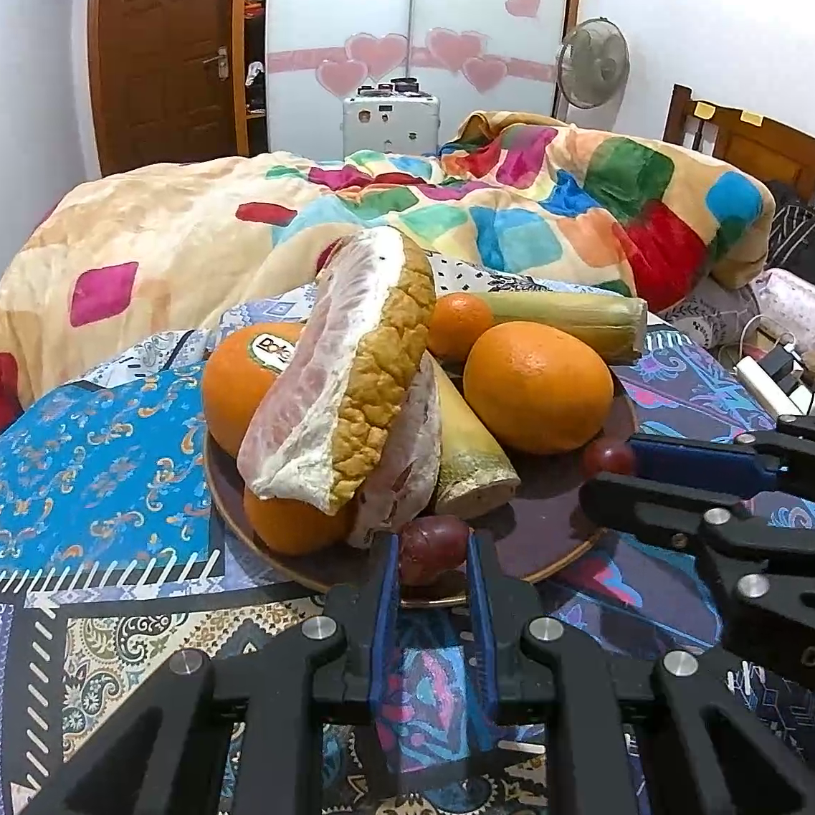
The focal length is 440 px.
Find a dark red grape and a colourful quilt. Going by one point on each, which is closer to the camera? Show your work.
Dark red grape: pixel (433, 545), depth ~ 12.3 cm
Colourful quilt: pixel (142, 253), depth ~ 40.7 cm
Depths: 12.3 < 40.7
Answer: dark red grape
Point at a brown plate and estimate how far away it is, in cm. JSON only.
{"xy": [540, 532], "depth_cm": 15.4}
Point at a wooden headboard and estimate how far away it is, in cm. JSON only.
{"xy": [723, 133], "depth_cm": 97.3}
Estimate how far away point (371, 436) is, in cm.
11.1
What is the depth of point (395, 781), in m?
0.101
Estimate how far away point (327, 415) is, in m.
0.108
